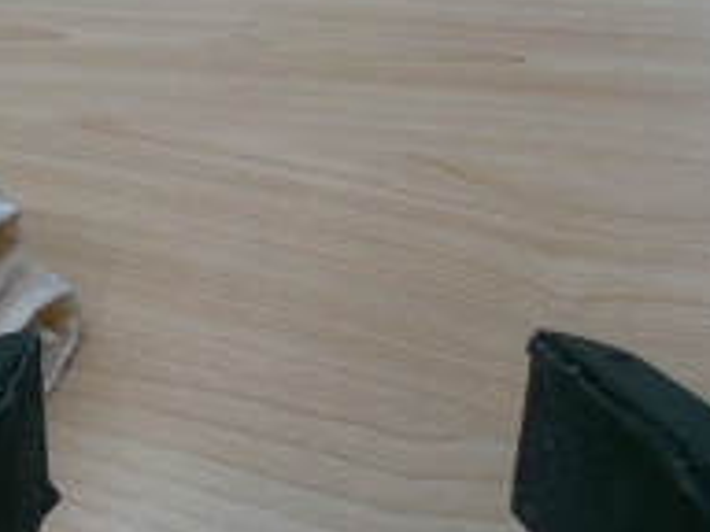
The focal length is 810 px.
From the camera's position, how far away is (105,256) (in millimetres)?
225

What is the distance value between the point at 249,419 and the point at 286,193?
8.0 centimetres

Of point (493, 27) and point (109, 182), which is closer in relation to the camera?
point (109, 182)

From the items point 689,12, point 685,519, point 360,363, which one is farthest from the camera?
point 689,12

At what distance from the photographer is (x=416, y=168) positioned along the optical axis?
9.73 inches

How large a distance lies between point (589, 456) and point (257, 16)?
0.26 m

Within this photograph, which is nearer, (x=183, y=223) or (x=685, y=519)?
(x=685, y=519)

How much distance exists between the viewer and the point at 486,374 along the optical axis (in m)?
0.19

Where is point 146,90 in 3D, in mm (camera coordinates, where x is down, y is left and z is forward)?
(-63, 75, 284)

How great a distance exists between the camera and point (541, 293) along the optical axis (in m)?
0.21

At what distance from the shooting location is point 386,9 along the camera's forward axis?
12.34 inches

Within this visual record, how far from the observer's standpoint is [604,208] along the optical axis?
0.23 meters

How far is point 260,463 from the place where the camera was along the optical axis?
17.7 cm

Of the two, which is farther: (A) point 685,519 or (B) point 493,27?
(B) point 493,27

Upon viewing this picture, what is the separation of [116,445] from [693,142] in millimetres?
181

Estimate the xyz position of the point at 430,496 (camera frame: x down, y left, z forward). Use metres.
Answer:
(0.049, -0.015, 0.171)

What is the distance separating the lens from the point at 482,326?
0.20 m

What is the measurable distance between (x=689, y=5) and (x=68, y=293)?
230 mm

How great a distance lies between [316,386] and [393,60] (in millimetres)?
139

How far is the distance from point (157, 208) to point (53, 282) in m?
0.05

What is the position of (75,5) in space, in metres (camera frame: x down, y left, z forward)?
(-0.110, 0.118, 0.334)

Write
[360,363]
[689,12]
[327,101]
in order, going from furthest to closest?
[689,12] > [327,101] > [360,363]

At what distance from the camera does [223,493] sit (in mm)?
171
